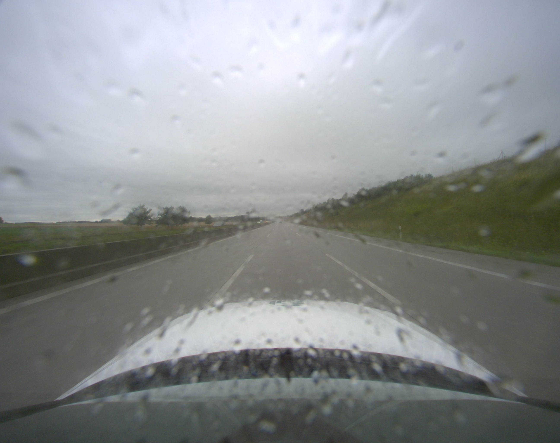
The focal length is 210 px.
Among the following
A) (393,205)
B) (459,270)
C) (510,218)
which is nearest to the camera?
(459,270)

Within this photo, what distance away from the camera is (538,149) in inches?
945

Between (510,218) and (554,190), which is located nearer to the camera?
(510,218)

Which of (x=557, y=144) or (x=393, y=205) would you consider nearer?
(x=557, y=144)

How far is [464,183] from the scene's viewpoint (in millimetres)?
26260

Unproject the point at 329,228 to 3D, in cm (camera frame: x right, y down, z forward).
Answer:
(829, 152, 3839)

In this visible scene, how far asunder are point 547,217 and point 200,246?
19389mm

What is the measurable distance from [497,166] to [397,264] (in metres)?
30.4

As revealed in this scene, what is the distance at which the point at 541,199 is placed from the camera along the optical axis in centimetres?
1414

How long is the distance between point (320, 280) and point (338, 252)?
4862mm

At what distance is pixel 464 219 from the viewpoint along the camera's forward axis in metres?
16.6

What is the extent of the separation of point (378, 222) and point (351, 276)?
27.2m

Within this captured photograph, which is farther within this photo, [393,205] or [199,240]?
[393,205]

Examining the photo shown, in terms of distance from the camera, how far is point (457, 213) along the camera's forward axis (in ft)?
60.6

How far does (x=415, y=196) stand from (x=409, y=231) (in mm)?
15413

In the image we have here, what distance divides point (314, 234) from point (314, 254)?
1433cm

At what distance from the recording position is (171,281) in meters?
5.54

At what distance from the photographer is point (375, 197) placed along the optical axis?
56.0 metres

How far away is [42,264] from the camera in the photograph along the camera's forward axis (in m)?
5.12

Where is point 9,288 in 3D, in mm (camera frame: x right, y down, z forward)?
(-5764, 1403, 4395)

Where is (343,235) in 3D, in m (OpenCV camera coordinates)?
(6.14, 1.55, 21.50)

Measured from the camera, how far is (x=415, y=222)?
22.1 m

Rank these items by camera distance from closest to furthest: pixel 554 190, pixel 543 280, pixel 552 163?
pixel 543 280 < pixel 554 190 < pixel 552 163
